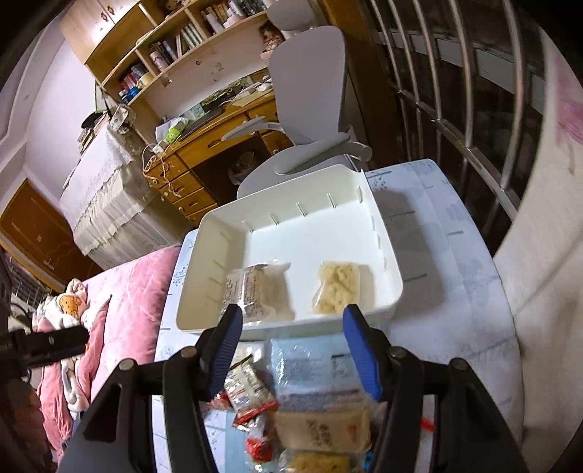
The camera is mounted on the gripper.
Could you estimate how far the point at x=204, y=240 is from the camera?
(A) 39.6 cm (B) 160.4 cm (C) 322.8 cm (D) 79.7 cm
A

how far apart the point at x=292, y=398 and the point at x=147, y=392
(A) 47.1 cm (B) 23.4 cm
B

How far apart are the point at x=356, y=247 and the point at x=125, y=235 in real space, point to point?
(A) 123.6 cm (B) 307.0 cm (C) 78.4 cm (D) 194.8 cm
D

Given the point at x=356, y=247 and the point at x=292, y=398, return the one closer to the camera.
(A) the point at x=292, y=398 (B) the point at x=356, y=247
A

Does the point at x=132, y=132 appear deeper in the image than the point at x=147, y=392?
(A) No (B) Yes
B

Depth check: is the point at x=125, y=235 in front of the point at x=374, y=353 from the camera's point of view?
(A) Yes (B) No
B

